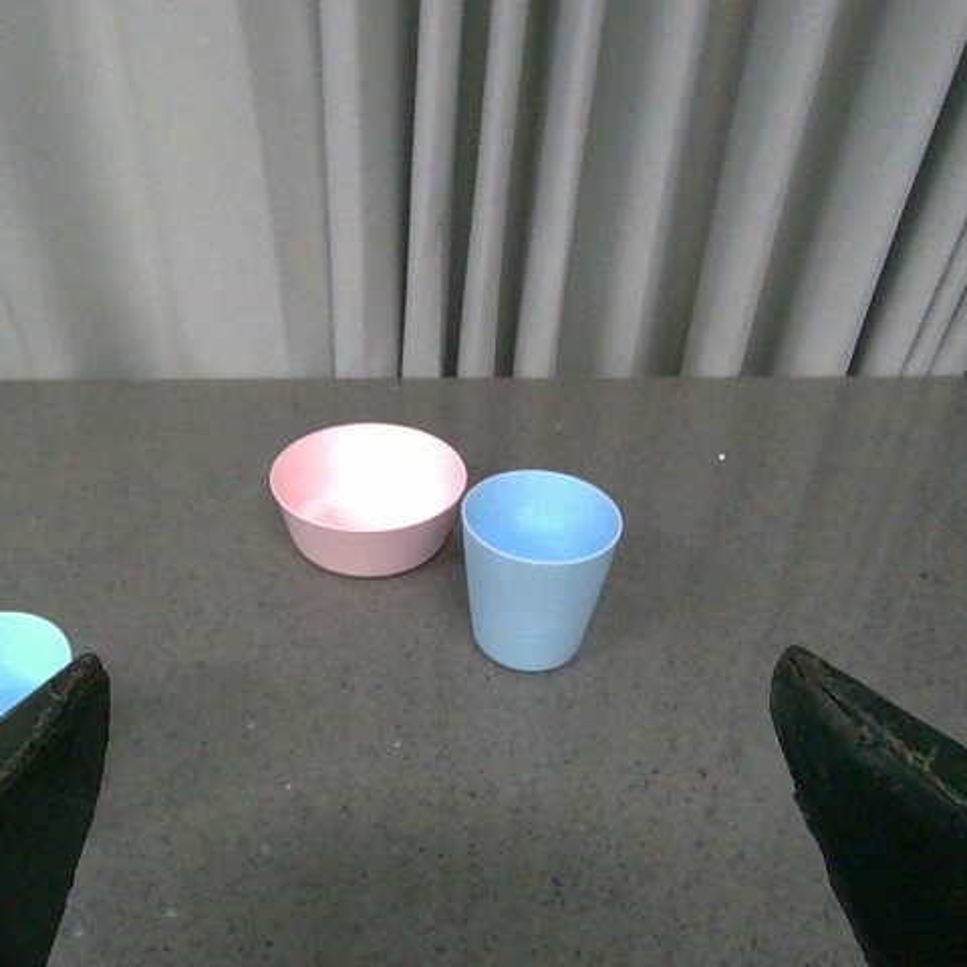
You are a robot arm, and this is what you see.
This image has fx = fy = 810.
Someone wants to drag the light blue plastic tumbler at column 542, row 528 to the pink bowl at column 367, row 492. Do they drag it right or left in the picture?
Left.
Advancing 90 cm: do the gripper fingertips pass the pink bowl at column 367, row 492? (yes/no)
Yes.
